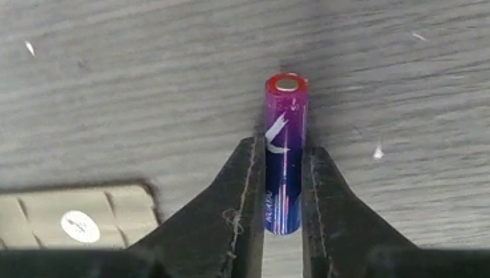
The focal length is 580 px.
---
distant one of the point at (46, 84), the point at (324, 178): the point at (46, 84)
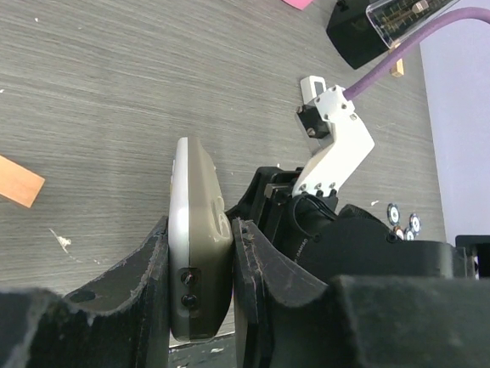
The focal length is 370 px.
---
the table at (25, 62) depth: 0.285 metres
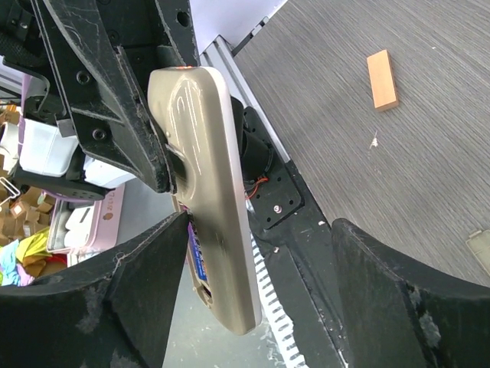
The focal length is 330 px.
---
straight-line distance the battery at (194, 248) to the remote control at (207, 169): 0.052 metres
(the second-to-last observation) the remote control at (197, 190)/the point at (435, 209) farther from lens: the point at (435, 209)
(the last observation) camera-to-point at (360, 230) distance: 0.121 metres
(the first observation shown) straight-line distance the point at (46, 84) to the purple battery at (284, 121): 0.068 metres
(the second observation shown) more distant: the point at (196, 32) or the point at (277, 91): the point at (277, 91)
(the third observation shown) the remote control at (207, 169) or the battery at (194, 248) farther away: the battery
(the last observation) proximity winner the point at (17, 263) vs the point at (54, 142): the point at (54, 142)
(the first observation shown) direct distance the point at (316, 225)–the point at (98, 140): 0.089 metres
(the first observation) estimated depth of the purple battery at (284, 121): 0.134 metres
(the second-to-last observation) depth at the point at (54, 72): 0.299 metres
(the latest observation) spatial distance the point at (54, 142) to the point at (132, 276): 0.365 metres
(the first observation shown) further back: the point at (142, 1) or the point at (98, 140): the point at (98, 140)
